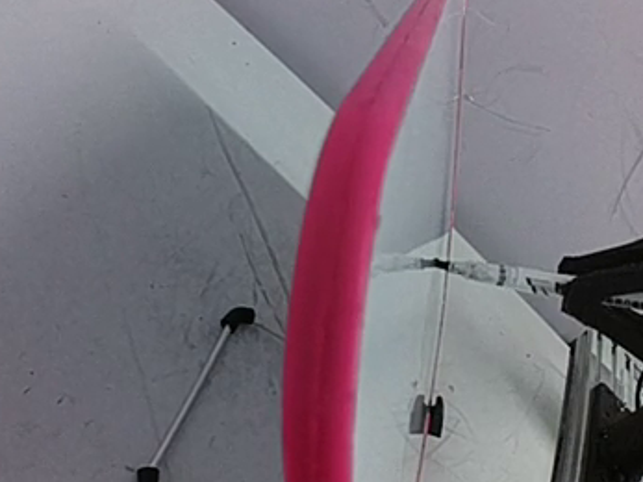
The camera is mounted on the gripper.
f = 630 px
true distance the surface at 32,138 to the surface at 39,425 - 0.207 m
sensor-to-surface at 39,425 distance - 0.283 m
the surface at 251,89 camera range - 0.623 m
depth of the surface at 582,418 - 0.580 m
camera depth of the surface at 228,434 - 0.352 m
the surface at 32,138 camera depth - 0.400 m
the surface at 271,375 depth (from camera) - 0.402 m
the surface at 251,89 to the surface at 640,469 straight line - 0.539 m
